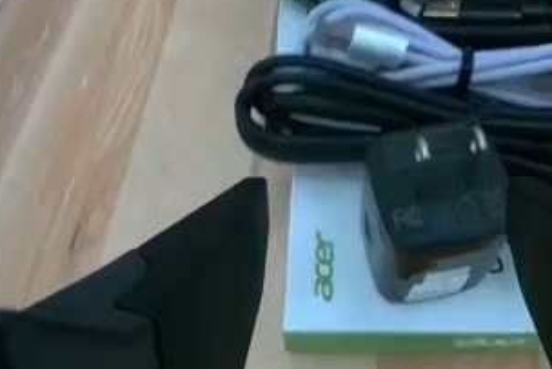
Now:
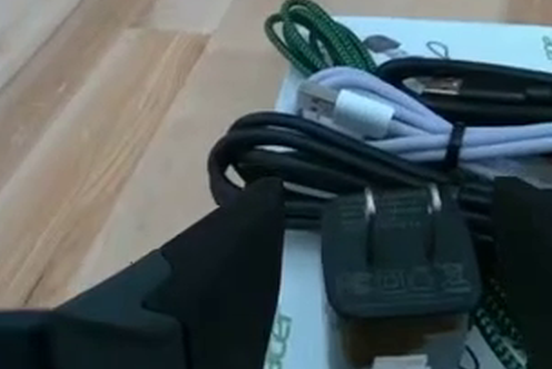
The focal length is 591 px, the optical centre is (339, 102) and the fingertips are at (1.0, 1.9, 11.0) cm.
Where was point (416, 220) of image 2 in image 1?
[455, 154]
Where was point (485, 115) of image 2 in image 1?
[486, 36]
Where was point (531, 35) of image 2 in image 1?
out of view
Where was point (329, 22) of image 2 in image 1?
out of view
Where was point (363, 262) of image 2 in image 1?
[412, 197]
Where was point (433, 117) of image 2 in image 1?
[442, 44]
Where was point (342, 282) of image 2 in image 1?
[397, 217]
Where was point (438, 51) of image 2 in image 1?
out of view
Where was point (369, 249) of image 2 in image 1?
[417, 185]
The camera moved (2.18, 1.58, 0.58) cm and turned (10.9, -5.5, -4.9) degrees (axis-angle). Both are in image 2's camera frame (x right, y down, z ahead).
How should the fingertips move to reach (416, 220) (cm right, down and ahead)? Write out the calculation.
In image 1: (455, 154)
Lens distortion: small
With the camera's turn undone = (455, 154) rotated by (-10.9, 5.5, 4.9) degrees = (511, 286)
Shift in x = 511 − 416 = 95 px
Pixels from centre = 511 − 339 = 172 px
Depth = (focal length × move right − pixels from centre × move ahead) ÷ shift = (591 × 2.18 − 172 × 0.58) ÷ 95 = (1288.38 − 99.76) ÷ 95 = 1188.62 ÷ 95 = 12.5 cm
Right of the camera = (x − centre x) × depth ÷ focal length = (416 − 339) × 12.5 ÷ 591 = 1.6 cm
Down from the camera = (y − centre y) × depth ÷ focal length = (220 − 102) × 12.5 ÷ 591 = 2.5 cm
From the fingertips = (right, down, depth) − fingertips = (1.6, 2.5, 12.5) − (1.0, 1.9, 11.0) = (0.6, 0.6, 1.5) cm
Would closing now pinch that exact spot? maybe
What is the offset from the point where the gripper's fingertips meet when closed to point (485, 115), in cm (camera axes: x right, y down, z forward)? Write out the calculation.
In image 1: (486, 36)
Lens distortion: small
With the camera's turn undone = (486, 36) rotated by (-10.9, 5.5, 4.9) degrees = (548, 164)
Shift in x = 548 − 485 = 63 px
Pixels from centre = 548 − 339 = 209 px
Depth = (focal length × move right − pixels from centre × move ahead) ÷ shift = (591 × 2.18 − 209 × 0.58) ÷ 63 = (1288.38 − 121.22) ÷ 63 = 1167.16 ÷ 63 = 18.5 cm
Right of the camera = (x − centre x) × depth ÷ focal length = (485 − 339) × 18.5 ÷ 591 = 4.6 cm
Down from the camera = (y − centre y) × depth ÷ focal length = (115 − 102) × 18.5 ÷ 591 = 0.4 cm
From the fingertips = (right, down, depth) − fingertips = (4.6, 0.4, 18.5) − (1.0, 1.9, 11.0) = (3.6, -1.5, 7.5) cm
Would closing now pinch that exact spot? no
